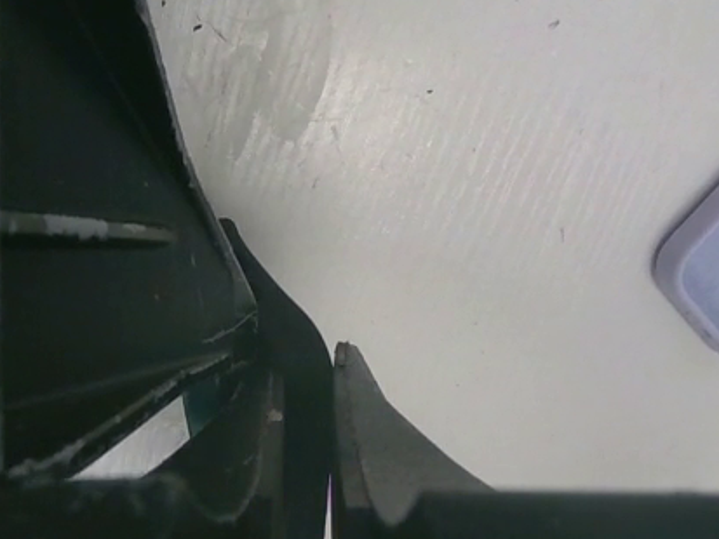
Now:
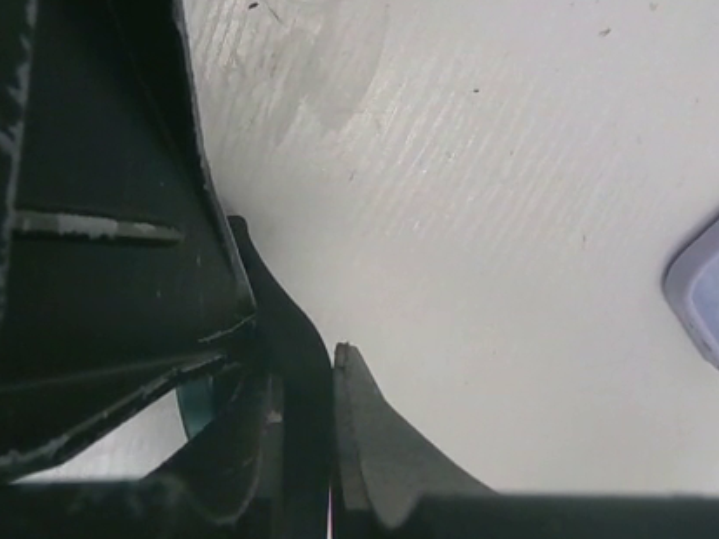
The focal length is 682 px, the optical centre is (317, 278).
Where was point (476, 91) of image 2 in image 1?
[429, 92]
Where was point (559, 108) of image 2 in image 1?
[518, 102]
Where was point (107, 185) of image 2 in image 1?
moved
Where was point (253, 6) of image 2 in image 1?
[197, 28]
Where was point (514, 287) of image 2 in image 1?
[495, 284]
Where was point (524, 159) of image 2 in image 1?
[488, 155]
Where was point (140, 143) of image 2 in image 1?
moved
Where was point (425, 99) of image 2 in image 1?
[379, 104]
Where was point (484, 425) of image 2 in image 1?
[482, 426]
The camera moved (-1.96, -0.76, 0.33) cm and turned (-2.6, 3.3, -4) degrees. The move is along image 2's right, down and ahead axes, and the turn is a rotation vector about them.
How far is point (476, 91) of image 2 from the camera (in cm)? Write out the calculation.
In image 1: (429, 92)
Lens distortion: small
Corrected for the turn = (429, 92) rotated by (2.6, -3.3, 4) degrees = (404, 67)
Disparity in x = 404 − 476 = -72 px
Pixels from centre = 404 − 317 = 87 px
Depth = (focal length × move right − pixels from centre × move ahead) ÷ disparity = (682 × (-1.96) − 87 × 0.33) ÷ (-72) = (-1336.72 − 28.71) ÷ (-72) = -1365.43 ÷ (-72) = 19.0 cm
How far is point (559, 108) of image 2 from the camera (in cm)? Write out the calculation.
In image 1: (518, 102)
Lens distortion: small
Corrected for the turn = (518, 102) rotated by (2.6, -3.3, 4) degrees = (491, 85)
Disparity in x = 491 − 559 = -68 px
Pixels from centre = 491 − 317 = 174 px
Depth = (focal length × move right − pixels from centre × move ahead) ÷ disparity = (682 × (-1.96) − 174 × 0.33) ÷ (-68) = (-1336.72 − 57.42) ÷ (-68) = -1394.14 ÷ (-68) = 20.5 cm
